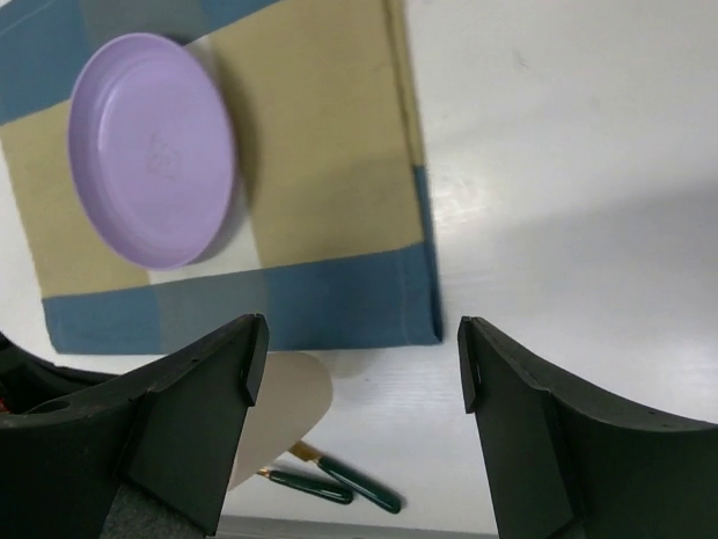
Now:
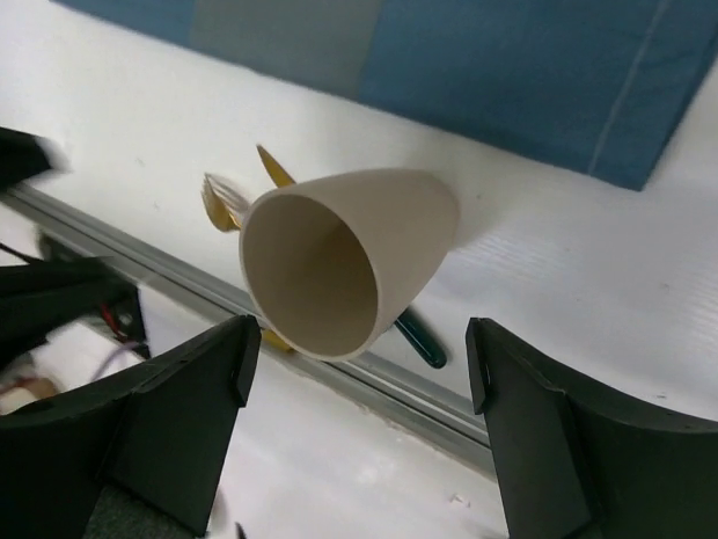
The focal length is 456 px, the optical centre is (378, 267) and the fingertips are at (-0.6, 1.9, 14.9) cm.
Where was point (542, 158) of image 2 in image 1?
[382, 345]
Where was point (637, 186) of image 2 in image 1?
[438, 341]
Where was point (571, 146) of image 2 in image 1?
[392, 335]
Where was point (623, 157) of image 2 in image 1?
[418, 330]
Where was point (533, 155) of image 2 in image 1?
[377, 346]
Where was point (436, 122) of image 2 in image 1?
[319, 347]
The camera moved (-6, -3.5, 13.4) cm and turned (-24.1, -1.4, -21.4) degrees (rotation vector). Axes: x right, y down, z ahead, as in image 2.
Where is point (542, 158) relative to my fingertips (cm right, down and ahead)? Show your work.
Match in image 1: (382, 345)
Lens distortion: small
With the camera's turn undone = (382, 345) rotated by (24.1, 1.4, 21.4) degrees = (400, 153)
Disparity in x = 400 - 542 = -142 px
Pixels from centre = 400 - 378 = 22 px
Depth = (focal length * move right - pixels from centre * move ahead) / disparity = (456 * (-6) - 22 * 13.4) / (-142) = (-2736 - 294.8) / (-142) = -3030.8 / (-142) = 21.3 cm
Right of the camera = (x - centre x) * depth / focal length = (542 - 378) * 21.3 / 456 = 7.7 cm
Down from the camera = (y - centre y) * depth / focal length = (158 - 267) * 21.3 / 456 = -5.1 cm
From the fingertips = (right, down, depth) - fingertips = (7.7, -5.1, 21.3) - (-0.6, 1.9, 14.9) = (8.3, -7.0, 6.4) cm
Would closing now pinch that exact spot? no
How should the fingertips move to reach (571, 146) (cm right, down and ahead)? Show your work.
Match in image 1: (392, 335)
Lens distortion: small
With the camera's turn undone = (392, 335) rotated by (24.1, 1.4, 21.4) degrees = (414, 147)
Disparity in x = 414 - 571 = -157 px
Pixels from centre = 414 - 378 = 36 px
Depth = (focal length * move right - pixels from centre * move ahead) / disparity = (456 * (-6) - 36 * 13.4) / (-157) = (-2736 - 482.4) / (-157) = -3218.4 / (-157) = 20.5 cm
Right of the camera = (x - centre x) * depth / focal length = (571 - 378) * 20.5 / 456 = 8.7 cm
Down from the camera = (y - centre y) * depth / focal length = (146 - 267) * 20.5 / 456 = -5.4 cm
From the fingertips = (right, down, depth) - fingertips = (8.7, -5.4, 20.5) - (-0.6, 1.9, 14.9) = (9.3, -7.3, 5.6) cm
Would closing now pinch that exact spot? no
